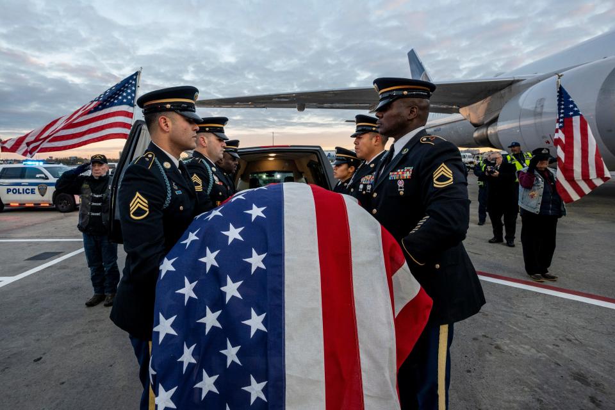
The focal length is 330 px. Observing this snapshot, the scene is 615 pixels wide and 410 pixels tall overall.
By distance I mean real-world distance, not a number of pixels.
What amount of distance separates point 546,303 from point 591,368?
1344mm

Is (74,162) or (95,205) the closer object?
(95,205)

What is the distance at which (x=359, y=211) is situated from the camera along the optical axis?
1.22 m

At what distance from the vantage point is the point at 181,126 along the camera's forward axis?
1.88m

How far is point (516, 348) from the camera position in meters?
2.87

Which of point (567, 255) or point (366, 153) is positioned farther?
point (567, 255)

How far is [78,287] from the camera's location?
4.59m

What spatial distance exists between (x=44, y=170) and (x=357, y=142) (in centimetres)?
1296

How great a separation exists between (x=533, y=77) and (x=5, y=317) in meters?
14.4

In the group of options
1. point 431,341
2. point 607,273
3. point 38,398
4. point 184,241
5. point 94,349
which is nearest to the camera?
point 184,241

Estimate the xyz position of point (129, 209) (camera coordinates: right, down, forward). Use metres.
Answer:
(-0.79, 0.02, 1.45)

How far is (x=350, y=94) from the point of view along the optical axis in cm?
1422

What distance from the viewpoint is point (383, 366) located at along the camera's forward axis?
1.07 m

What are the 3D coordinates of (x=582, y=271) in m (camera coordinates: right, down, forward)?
(4.03, 0.98, 4.80)

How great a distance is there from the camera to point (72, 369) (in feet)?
8.68

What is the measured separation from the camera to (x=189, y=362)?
106 cm

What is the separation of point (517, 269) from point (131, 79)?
5.81 meters

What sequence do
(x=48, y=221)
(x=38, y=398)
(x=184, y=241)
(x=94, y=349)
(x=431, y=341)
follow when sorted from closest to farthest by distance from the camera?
1. (x=184, y=241)
2. (x=431, y=341)
3. (x=38, y=398)
4. (x=94, y=349)
5. (x=48, y=221)

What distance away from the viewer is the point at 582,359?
2.66 meters

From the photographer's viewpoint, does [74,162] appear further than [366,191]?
Yes

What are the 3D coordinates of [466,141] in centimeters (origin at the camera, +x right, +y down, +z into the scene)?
(968, -384, 1988)

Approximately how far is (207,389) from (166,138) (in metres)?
1.37

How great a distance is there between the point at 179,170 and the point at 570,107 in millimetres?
5639
